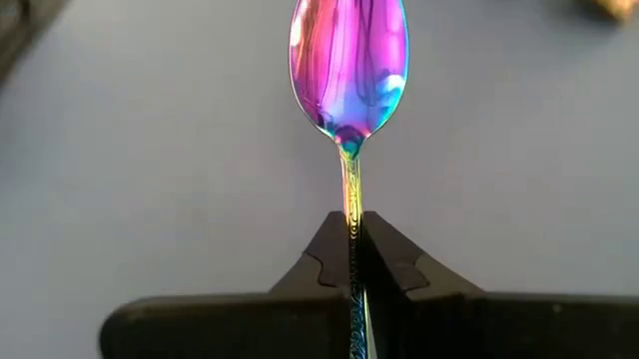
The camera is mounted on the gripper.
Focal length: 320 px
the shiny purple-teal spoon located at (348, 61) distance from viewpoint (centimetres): 10.1
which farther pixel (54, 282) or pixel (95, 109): pixel (95, 109)
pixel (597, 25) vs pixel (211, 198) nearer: pixel (211, 198)
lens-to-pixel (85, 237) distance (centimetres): 13.3
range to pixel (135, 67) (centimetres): 17.4
